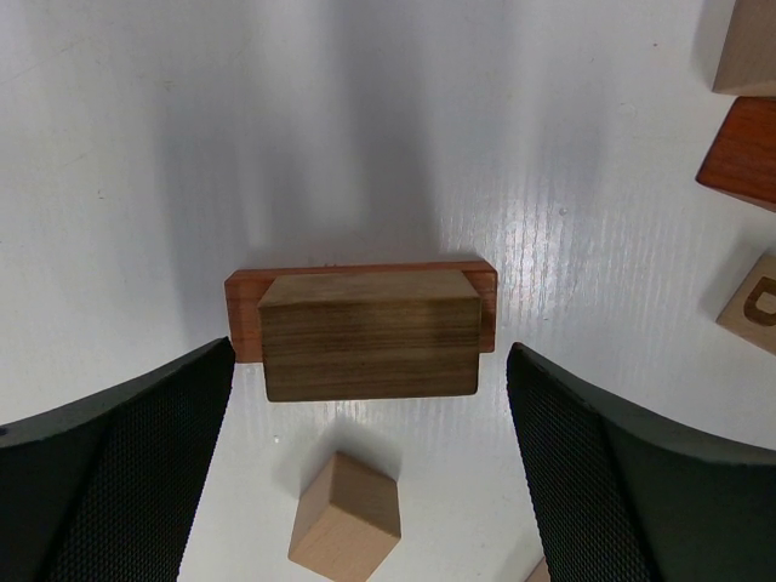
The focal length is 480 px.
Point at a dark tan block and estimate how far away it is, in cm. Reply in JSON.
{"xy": [361, 334], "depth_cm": 12.6}
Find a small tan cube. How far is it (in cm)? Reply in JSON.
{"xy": [346, 524], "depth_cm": 16.5}
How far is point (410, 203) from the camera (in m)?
0.159
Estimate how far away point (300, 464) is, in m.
0.190
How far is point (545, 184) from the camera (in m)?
0.159
